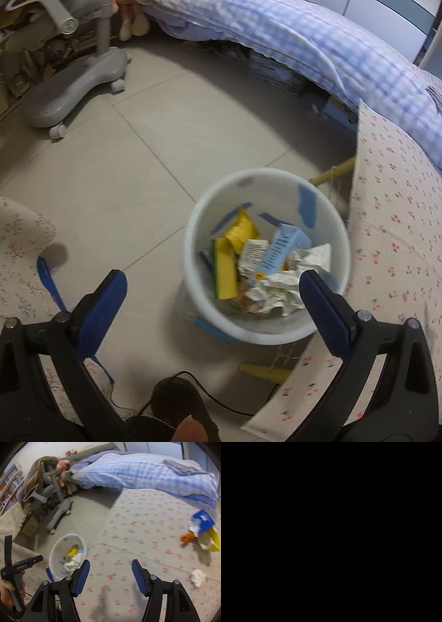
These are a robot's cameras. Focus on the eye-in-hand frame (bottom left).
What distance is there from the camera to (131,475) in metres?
0.39

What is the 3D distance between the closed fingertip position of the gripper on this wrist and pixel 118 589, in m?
0.08

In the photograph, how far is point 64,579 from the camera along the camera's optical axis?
2.73 inches

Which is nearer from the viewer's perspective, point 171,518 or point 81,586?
point 81,586

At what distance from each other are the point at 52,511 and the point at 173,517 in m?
1.41

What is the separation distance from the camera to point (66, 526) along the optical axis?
0.88m

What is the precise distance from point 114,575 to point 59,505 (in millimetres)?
1281

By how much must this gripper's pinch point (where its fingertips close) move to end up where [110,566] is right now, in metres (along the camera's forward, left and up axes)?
(0.070, 0.003, -0.029)

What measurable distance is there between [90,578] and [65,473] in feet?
4.82

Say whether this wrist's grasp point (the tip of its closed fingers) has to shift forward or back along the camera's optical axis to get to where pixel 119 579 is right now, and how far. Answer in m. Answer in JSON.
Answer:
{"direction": "forward", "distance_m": 0.047}

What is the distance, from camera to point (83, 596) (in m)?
0.17

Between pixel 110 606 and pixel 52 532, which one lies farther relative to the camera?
pixel 52 532

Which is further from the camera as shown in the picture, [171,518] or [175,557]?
[171,518]

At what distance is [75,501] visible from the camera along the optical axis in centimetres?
113.5

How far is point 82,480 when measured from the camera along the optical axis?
31.62 inches

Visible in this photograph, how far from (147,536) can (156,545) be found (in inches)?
1.34

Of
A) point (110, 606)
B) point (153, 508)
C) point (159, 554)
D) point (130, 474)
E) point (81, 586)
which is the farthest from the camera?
point (130, 474)

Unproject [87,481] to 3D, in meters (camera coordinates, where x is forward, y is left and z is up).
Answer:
(0.770, 0.266, 0.650)

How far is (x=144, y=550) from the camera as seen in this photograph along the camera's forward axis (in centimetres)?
19.4

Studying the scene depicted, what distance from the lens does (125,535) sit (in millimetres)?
232

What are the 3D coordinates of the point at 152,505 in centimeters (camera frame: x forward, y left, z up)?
(26.0, -14.4, 11.9)

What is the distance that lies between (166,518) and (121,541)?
0.16 metres

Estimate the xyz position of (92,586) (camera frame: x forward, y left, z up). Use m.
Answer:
(0.185, 0.048, -0.116)

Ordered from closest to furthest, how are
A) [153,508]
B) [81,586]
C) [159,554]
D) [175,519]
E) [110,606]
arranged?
[81,586] < [110,606] < [159,554] < [175,519] < [153,508]

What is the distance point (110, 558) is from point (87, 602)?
13.1cm

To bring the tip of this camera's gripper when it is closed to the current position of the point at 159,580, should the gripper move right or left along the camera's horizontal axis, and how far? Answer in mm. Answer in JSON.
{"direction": "right", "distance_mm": 46}

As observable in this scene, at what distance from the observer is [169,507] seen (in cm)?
23.6
